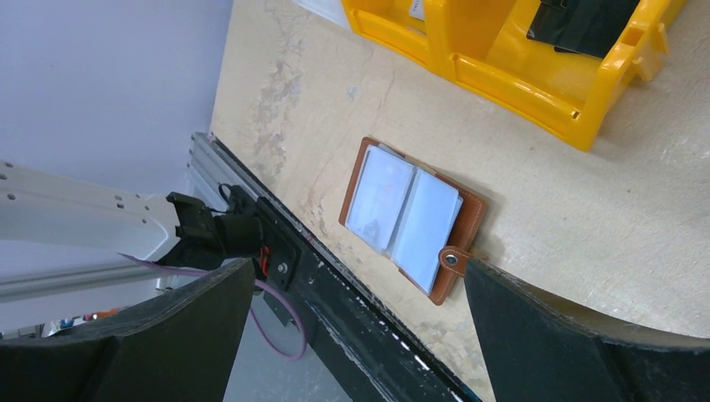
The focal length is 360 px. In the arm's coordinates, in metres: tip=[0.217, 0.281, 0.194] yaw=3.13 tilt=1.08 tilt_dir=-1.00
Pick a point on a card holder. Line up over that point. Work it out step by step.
Card holder: pixel (474, 205)
Going straight down, the gripper lands at: (530, 242)
Gap right in the picture: about -0.036 m
Gap up in the picture: about 0.029 m
Picture right, in the arm's axes = (cos(yaw), sin(yaw)) = (cos(3.13), sin(3.13)) = (-1.000, 0.012)
Picture up, in the arm's axes = (-sin(yaw), cos(yaw)) = (-0.012, -1.000)
Move = gap right * picture right + gap up * picture up = -0.036 * (-1.000, 0.012) + 0.029 * (-0.012, -1.000) = (0.036, -0.029) m
Goal = tip + move = (0.217, 0.281) + (0.036, -0.029) = (0.253, 0.252) m
Length of the move = sqrt(0.036^2 + (-0.029)^2) = 0.046 m
Lined up to begin with (within 0.02 m)? 0.046 >= 0.02, so no
